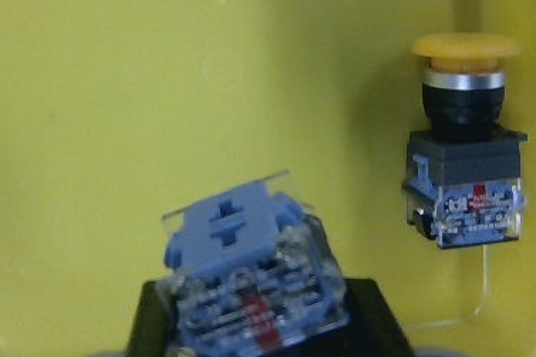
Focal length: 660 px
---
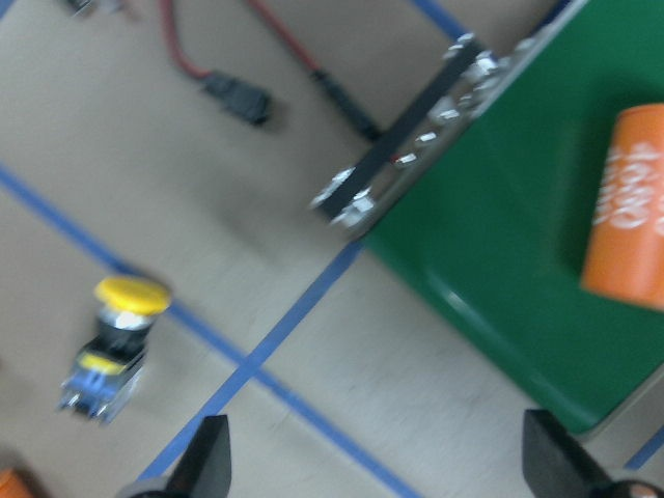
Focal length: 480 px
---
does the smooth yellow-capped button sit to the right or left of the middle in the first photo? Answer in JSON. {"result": "right"}
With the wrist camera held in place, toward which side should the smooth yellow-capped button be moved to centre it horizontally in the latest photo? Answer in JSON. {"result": "right"}
